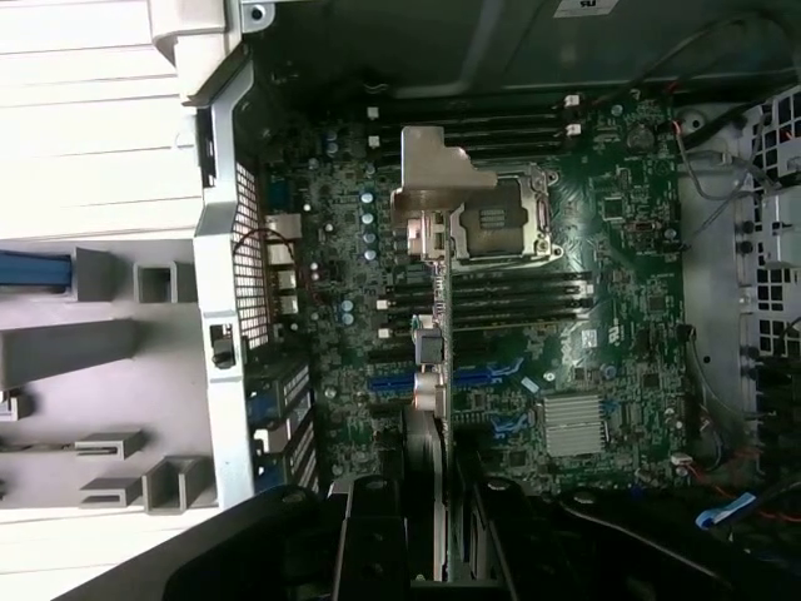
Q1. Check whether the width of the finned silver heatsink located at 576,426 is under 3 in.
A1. Yep.

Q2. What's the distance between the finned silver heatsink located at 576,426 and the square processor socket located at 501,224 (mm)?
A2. Looks like 160 mm.

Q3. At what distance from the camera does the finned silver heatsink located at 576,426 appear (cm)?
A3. 37 cm from the camera.

